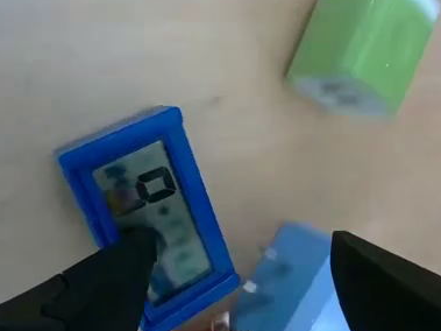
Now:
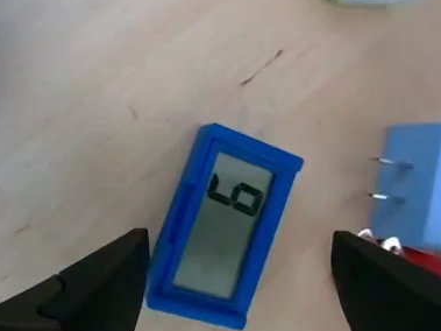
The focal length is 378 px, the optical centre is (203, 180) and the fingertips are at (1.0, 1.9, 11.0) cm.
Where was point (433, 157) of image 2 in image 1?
[312, 268]
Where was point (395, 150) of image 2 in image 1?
[281, 247]
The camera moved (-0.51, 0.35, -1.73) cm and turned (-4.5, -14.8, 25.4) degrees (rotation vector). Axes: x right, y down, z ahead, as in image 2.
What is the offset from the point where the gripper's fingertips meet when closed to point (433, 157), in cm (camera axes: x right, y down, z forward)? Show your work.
Match in image 1: (312, 268)
Lens distortion: small, but the shift is too small to rely on once the turn is undone
Estimated depth ≈ 13.3 cm
Right of the camera = (x - centre x) · depth / focal length = (433 - 203) · 13.3 / 378 = 8.1 cm
Down from the camera = (y - centre y) · depth / focal length = (157 - 180) · 13.3 / 378 = -0.8 cm
Offset = (right, down, depth) - fingertips = (8.1, -0.8, 13.3) - (1.0, 1.9, 11.0) = (7.1, -2.7, 2.3) cm
Would closing now pinch that exact spot? no
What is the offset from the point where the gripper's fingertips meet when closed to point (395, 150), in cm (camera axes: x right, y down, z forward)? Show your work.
Match in image 1: (281, 247)
Lens distortion: small, but the shift is too small to rely on once the turn is undone
Estimated depth ≈ 14.9 cm
Right of the camera = (x - centre x) · depth / focal length = (395 - 203) · 14.9 / 378 = 7.6 cm
Down from the camera = (y - centre y) · depth / focal length = (150 - 180) · 14.9 / 378 = -1.2 cm
Offset = (right, down, depth) - fingertips = (7.6, -1.2, 14.9) - (1.0, 1.9, 11.0) = (6.6, -3.1, 3.9) cm
Would closing now pinch that exact spot? no
